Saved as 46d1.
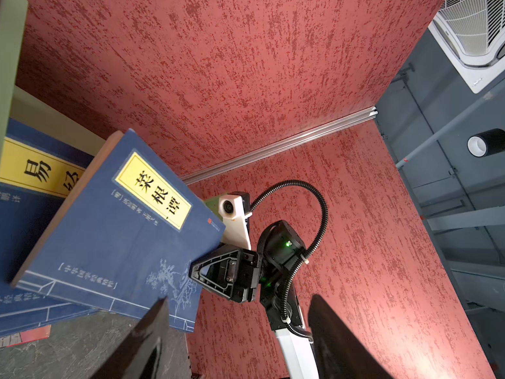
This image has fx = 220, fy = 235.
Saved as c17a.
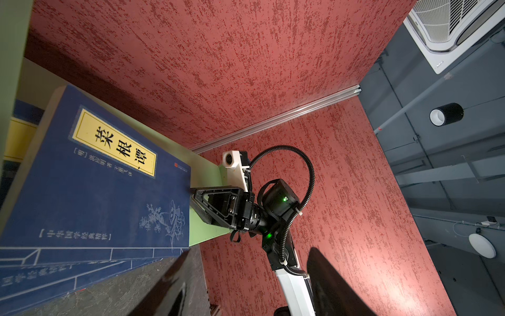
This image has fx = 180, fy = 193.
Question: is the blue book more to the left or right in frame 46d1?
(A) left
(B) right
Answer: (A)

